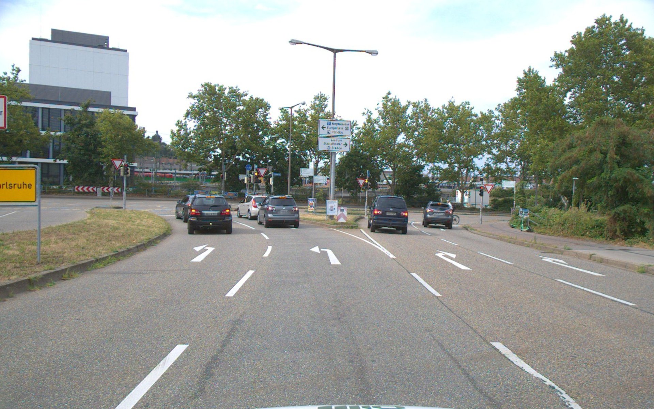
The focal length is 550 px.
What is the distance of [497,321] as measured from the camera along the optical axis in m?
7.22

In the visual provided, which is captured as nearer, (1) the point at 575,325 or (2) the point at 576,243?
(1) the point at 575,325

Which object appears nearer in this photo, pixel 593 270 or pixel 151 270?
pixel 151 270

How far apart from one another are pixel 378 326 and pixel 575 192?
2202 centimetres

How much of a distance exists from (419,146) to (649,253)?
55.3 metres

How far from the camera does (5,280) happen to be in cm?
833

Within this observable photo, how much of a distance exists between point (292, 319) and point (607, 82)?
57885 mm

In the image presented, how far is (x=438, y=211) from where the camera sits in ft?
113

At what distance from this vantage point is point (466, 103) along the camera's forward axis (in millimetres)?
78138

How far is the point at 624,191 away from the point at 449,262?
13572mm

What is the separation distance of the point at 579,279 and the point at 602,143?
38.3ft

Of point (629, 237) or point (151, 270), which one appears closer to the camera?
point (151, 270)

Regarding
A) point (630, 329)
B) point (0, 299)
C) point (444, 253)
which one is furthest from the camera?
point (444, 253)

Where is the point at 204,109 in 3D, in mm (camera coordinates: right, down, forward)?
(-14395, -9862, 61824)

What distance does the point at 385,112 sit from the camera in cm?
7376

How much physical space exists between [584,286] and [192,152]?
56676 mm

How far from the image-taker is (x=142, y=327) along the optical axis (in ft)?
20.3

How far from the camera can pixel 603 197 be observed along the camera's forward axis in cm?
2427

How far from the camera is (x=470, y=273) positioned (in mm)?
11971

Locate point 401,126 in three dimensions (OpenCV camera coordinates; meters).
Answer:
(9.14, -9.43, 72.62)

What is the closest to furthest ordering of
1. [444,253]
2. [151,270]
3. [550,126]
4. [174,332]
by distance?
1. [174,332]
2. [151,270]
3. [444,253]
4. [550,126]

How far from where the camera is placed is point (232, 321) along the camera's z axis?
6.62m

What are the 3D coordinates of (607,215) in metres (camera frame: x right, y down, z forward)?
(12.02, 0.62, 24.04)
